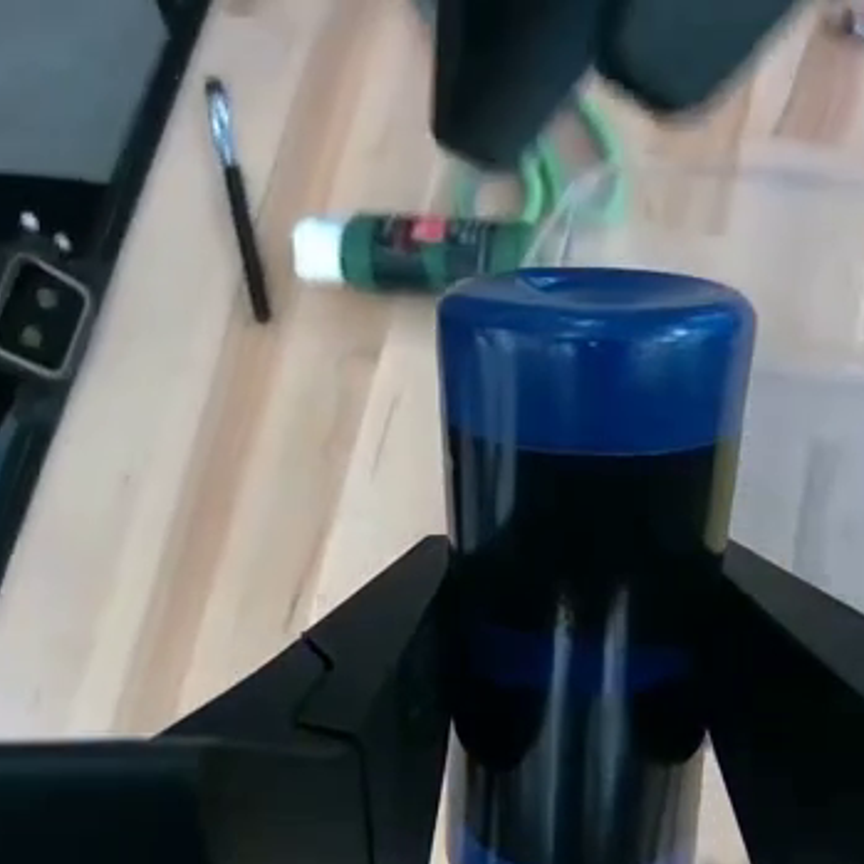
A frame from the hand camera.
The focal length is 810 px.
| gripper lateral delta to the blue paint bottle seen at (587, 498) | 3 mm left |
| gripper-frame up/down to the blue paint bottle | 24 mm up |
